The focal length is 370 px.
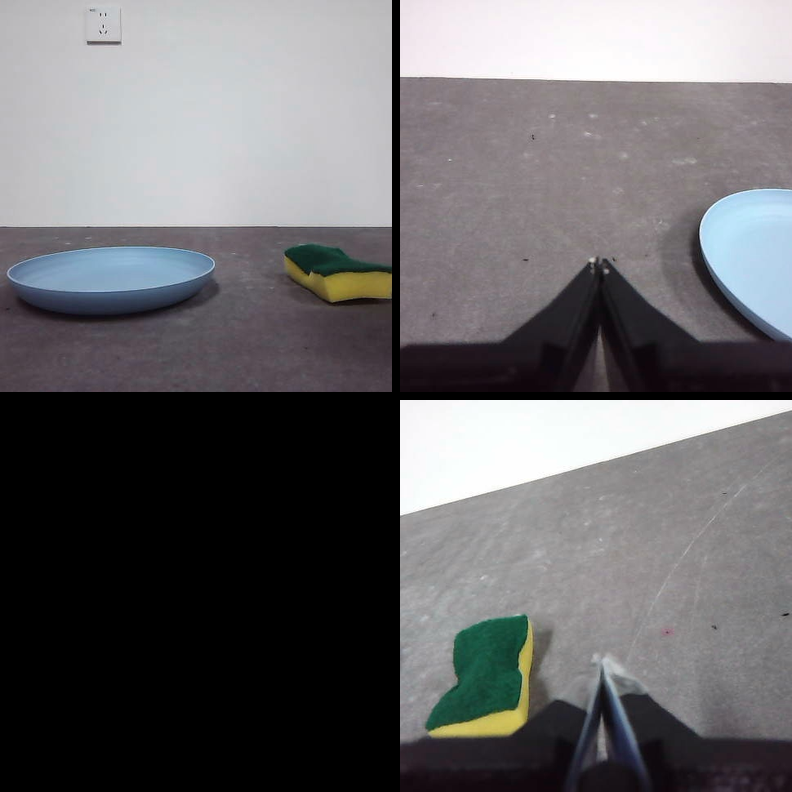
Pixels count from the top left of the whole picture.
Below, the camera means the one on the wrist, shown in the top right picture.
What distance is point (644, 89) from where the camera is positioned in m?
0.716

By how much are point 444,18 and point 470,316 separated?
597mm

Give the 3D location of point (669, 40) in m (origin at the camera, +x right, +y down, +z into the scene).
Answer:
(0.145, -0.307, 0.737)

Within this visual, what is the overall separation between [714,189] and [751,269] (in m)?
0.131

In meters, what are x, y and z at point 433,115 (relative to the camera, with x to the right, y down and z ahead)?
(-0.237, -0.117, 0.546)

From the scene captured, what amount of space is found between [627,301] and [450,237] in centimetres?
25.7

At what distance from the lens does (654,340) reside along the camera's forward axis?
3.08 inches

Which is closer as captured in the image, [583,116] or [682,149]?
[682,149]

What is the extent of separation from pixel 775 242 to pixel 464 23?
0.628 meters

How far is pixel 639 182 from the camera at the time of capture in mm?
417

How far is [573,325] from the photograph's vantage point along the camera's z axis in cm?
8.5

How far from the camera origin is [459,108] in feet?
1.897

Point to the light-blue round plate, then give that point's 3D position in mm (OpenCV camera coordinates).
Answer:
(788, 269), at (157, 60, 301)

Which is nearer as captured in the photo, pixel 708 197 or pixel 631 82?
pixel 708 197

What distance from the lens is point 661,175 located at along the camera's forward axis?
43.3 centimetres

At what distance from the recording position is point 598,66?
74.4cm

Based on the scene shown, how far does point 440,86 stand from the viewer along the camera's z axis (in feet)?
2.167

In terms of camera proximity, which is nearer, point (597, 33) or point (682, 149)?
point (682, 149)
